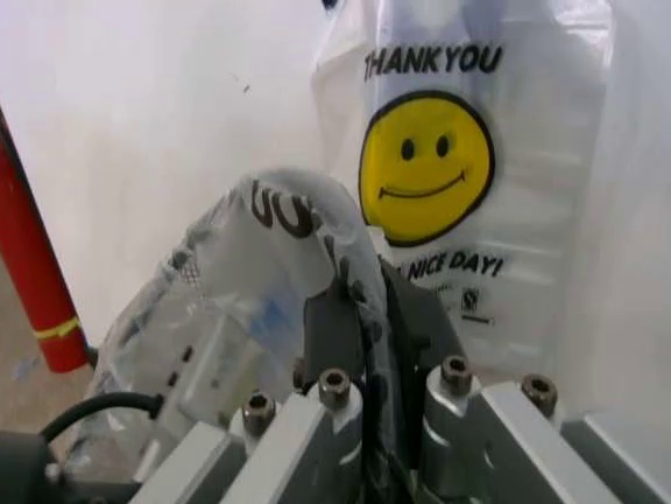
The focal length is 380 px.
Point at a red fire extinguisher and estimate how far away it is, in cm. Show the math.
Pixel: (19, 235)
Edges: (2, 258), (46, 239)
Span in the image = √((46 − 2)² + (258 − 239)²) = 48 px
Real span ≈ 10.3 cm
Depth = focal length × real span ÷ span in the image = 380 × 10.3 ÷ 48 = 81.5 cm
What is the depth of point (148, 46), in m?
0.51
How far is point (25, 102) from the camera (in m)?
0.64
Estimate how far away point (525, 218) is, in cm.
38.3
